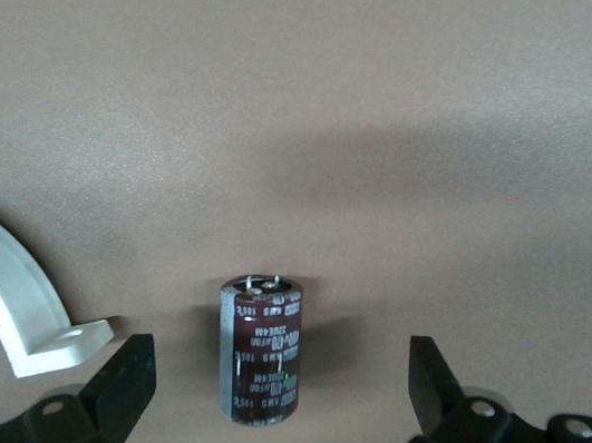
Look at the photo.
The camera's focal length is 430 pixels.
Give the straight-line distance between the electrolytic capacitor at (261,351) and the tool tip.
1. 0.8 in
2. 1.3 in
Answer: 1
